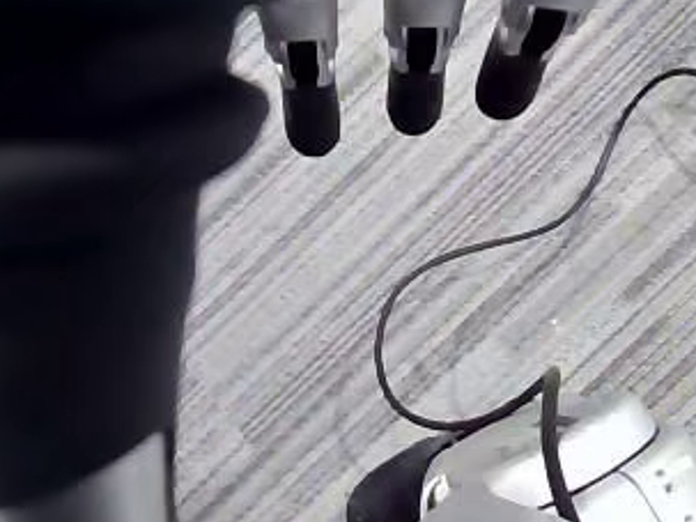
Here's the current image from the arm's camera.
[request] Between the surface at (x=58, y=238) and the surface at (x=609, y=215), what's closest to the camera?
[reply] The surface at (x=58, y=238) is closer to the camera.
[request] From the camera, how far is the surface at (x=304, y=477)?
[reply] Roughly 25 inches from the viewpoint.
[request] Is the surface at (x=150, y=12) in front of the surface at (x=253, y=198), as seen from the camera?
[reply] yes
[request] If I drew a straight line from the surface at (x=304, y=477) to the surface at (x=150, y=12), how long would it be?
[reply] Somewhere around 24 inches.
[request] Tell me how far it is between the surface at (x=586, y=389) and the surface at (x=460, y=152).
[reply] ~10 inches
[request] Quick sanity check: the surface at (x=460, y=152) more than 60 inches out from the camera?
[reply] no
[request] Let me know whether the surface at (x=586, y=389) is farther from the camera than 50 inches.
[reply] no
